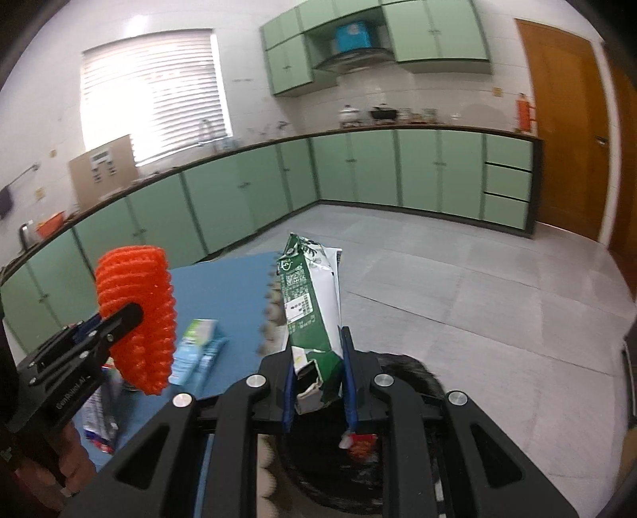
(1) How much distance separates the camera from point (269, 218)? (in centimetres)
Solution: Approx. 218.0 centimetres.
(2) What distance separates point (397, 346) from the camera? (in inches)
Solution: Approx. 35.4 inches.
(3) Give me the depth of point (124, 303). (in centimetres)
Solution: Approx. 13.3 centimetres.
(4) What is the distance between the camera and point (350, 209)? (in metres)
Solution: Approx. 2.356 metres.
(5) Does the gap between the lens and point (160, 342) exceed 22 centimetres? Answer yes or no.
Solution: No.
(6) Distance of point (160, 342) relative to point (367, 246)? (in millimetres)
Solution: Approx. 1563 millimetres.
